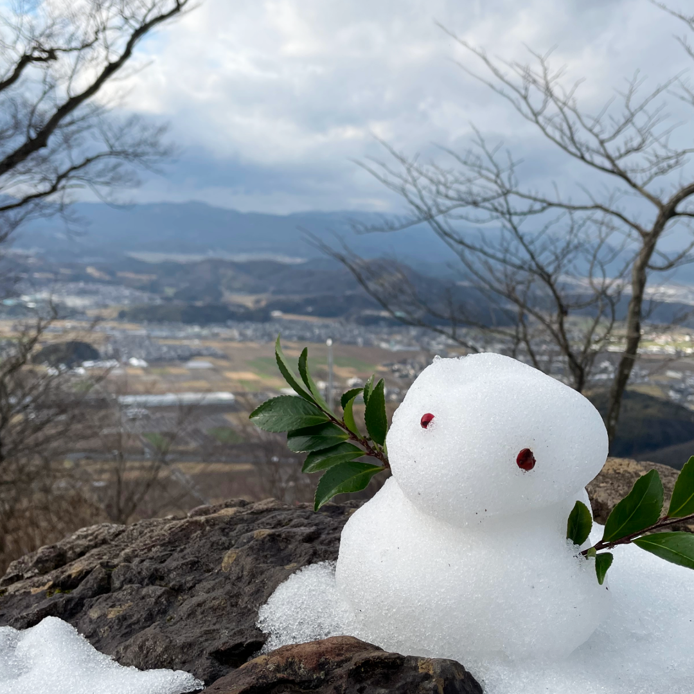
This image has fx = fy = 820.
**Grasp planning: width of the snowman head?**
0.125 m.

**Tell me if the snow rabbit sculpture is wider than 0.3 m.**
No.

**will need to grip the leafy branch at (328, 430), how wide is it**
0.080 m.

**How wide do my fingers need to spread to hold the green leaf at (286, 414)?**
0.023 m.

**Report the depth value at the green leaf at (286, 414).**
0.540 m.

**Along its longest axis, how long is the green leaf at (286, 414)?**
0.050 m.

